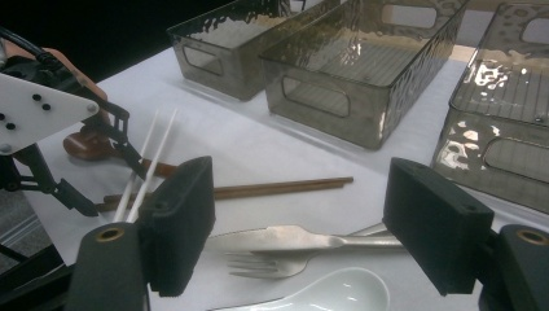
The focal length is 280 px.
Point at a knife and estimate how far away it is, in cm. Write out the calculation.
Pixel: (279, 237)
Edges: (302, 228), (303, 248)
Apparent size = sqrt((303 - 302)^2 + (248 - 228)^2) = 20 px
True size ≈ 1.6 cm
Depth = focal length * true size / apparent size = 280 * 1.6 / 20 = 22.4 cm
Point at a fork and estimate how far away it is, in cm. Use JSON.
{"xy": [262, 264], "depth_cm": 21.7}
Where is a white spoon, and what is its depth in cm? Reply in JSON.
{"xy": [351, 289], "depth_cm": 18.7}
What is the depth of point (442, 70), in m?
0.385
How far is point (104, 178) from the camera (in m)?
0.315
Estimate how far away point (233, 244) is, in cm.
21.7
